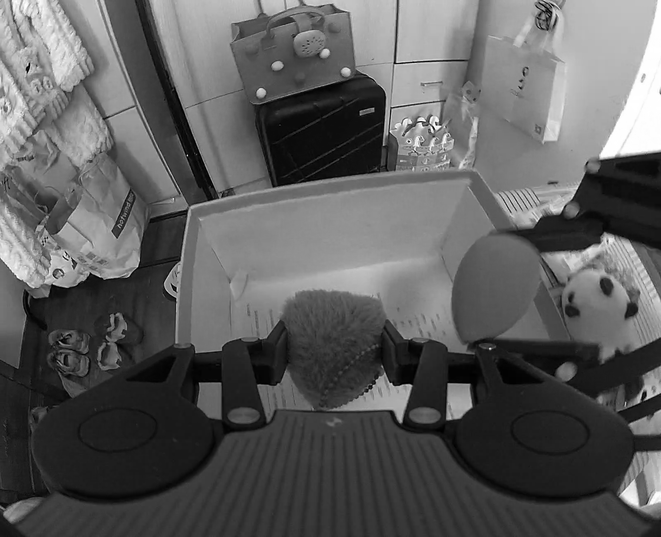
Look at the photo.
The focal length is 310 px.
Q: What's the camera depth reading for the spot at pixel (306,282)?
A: Roughly 271 millimeters.
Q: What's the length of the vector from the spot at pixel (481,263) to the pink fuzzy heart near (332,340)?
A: Roughly 72 millimeters.
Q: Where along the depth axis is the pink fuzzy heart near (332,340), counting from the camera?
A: Roughly 131 millimeters.
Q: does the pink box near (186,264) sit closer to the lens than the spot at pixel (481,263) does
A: No.
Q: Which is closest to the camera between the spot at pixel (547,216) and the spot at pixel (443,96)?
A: The spot at pixel (547,216).
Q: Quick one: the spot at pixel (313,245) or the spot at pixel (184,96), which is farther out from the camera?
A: The spot at pixel (184,96).
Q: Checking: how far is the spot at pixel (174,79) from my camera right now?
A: Roughly 693 millimeters.
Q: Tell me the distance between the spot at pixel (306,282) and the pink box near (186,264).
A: Roughly 124 millimeters.
